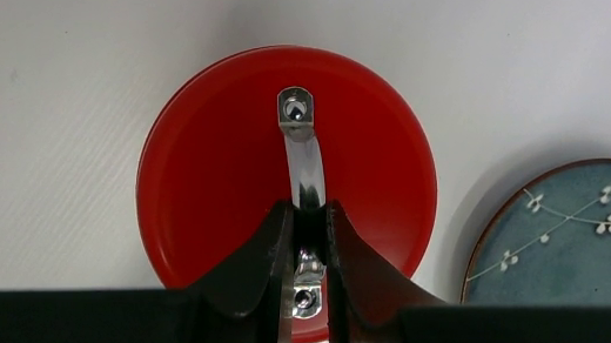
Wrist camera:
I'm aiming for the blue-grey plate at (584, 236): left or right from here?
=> right
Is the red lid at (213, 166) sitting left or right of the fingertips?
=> left
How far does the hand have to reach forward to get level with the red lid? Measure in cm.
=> 1.9 cm
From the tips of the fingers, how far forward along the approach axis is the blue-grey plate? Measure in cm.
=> 9.7 cm
